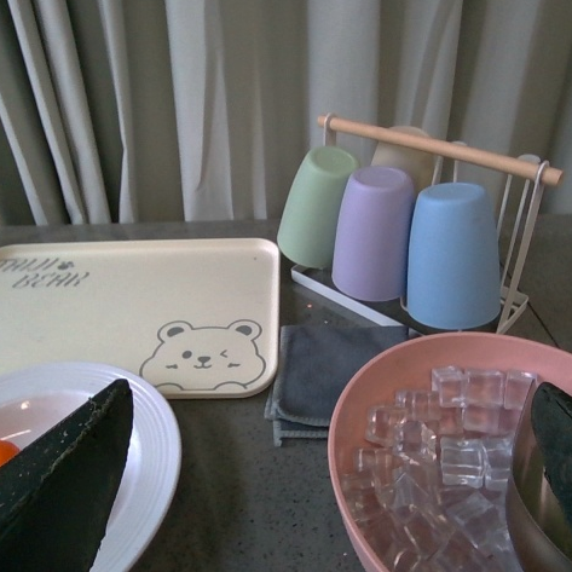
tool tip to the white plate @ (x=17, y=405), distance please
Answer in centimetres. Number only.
35.8

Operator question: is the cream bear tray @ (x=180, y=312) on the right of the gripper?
nope

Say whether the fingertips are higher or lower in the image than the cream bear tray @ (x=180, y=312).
lower

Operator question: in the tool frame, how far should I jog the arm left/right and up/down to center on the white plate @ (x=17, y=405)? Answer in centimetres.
left: 22.3; down: 19.7

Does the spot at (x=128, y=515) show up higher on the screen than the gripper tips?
nope

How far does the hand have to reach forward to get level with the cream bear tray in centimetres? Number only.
35.2

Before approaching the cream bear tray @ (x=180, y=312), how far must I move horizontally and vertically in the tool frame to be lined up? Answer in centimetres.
left: 12.7; down: 20.9

